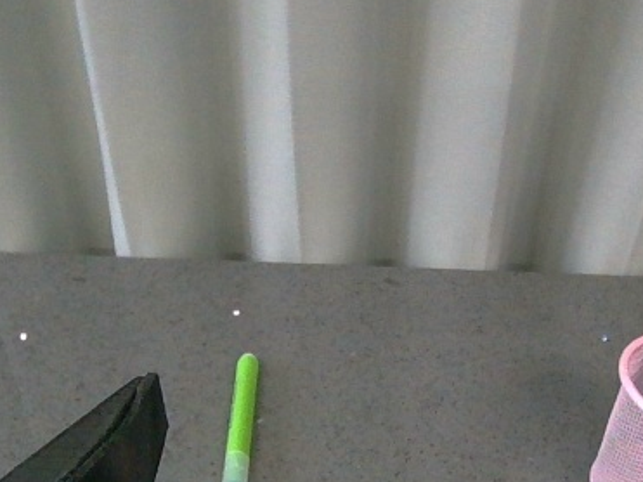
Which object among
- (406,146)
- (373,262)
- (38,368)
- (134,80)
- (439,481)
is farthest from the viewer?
(373,262)

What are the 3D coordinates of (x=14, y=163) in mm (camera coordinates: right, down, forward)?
(-277, -70, 650)

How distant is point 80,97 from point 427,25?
0.31 metres

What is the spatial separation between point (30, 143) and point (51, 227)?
0.302 feet

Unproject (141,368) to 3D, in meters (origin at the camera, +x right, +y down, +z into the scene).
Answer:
(-0.135, 0.097, 0.532)

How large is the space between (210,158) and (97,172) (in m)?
0.10

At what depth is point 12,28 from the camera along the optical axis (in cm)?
59.6

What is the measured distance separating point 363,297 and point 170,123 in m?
0.23

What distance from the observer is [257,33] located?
1.846ft

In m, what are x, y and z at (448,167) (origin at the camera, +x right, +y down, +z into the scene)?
(0.112, -0.065, 0.606)

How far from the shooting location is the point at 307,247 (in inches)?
25.77

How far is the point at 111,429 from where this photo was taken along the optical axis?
3.37 inches

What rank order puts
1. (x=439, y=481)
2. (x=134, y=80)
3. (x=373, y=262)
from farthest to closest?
(x=373, y=262)
(x=134, y=80)
(x=439, y=481)

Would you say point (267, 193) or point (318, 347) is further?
point (267, 193)

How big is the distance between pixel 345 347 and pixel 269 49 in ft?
0.80

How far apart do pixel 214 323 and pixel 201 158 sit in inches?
6.28

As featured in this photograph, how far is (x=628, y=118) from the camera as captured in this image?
0.56 metres

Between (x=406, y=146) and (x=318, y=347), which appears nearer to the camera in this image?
(x=318, y=347)

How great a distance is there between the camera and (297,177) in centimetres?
60.7

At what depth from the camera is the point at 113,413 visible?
0.09 meters

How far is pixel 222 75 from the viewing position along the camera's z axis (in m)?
0.61

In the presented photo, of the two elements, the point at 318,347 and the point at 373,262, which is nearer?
the point at 318,347

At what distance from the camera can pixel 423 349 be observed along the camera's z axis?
0.55m
